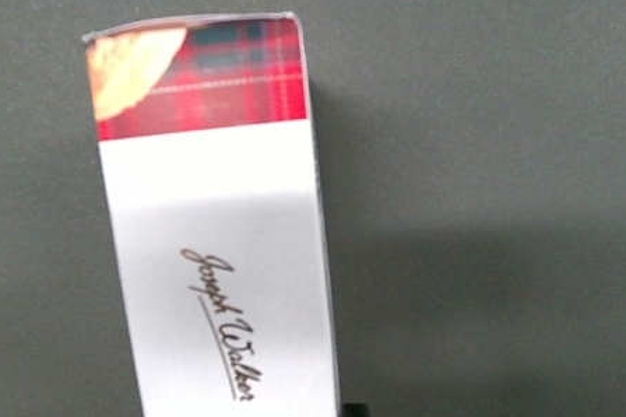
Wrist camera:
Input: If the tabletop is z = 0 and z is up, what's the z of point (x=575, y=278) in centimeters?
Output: 0
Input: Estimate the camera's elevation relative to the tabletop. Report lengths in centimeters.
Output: 17
